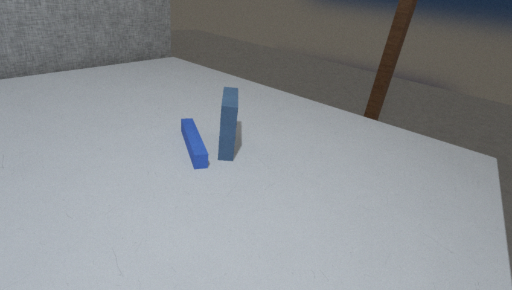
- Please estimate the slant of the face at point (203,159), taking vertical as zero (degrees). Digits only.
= 0
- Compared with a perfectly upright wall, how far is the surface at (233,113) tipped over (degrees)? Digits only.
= 0
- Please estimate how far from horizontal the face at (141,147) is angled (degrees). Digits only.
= 0
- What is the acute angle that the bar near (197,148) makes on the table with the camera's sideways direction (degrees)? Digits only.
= 69
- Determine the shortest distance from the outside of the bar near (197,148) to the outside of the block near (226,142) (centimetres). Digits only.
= 1.8
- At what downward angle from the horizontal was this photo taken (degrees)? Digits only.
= 28
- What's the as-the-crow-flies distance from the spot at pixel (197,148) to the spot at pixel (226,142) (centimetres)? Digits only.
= 3.9
